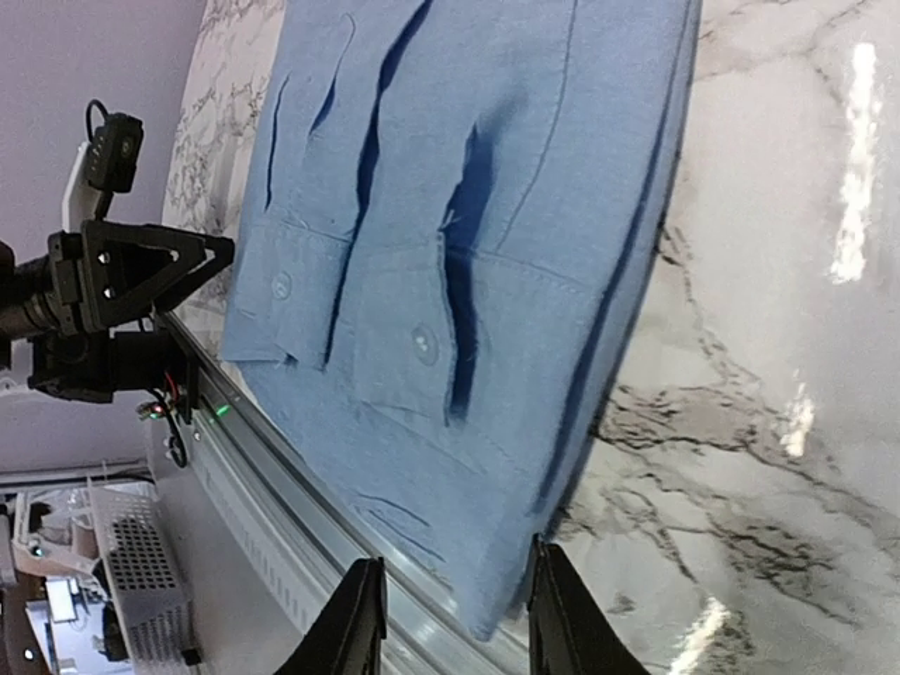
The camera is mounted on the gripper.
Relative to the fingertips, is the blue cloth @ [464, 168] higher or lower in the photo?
higher
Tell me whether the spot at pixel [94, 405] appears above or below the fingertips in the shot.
above
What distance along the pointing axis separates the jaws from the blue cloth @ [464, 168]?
approximately 8.6 cm
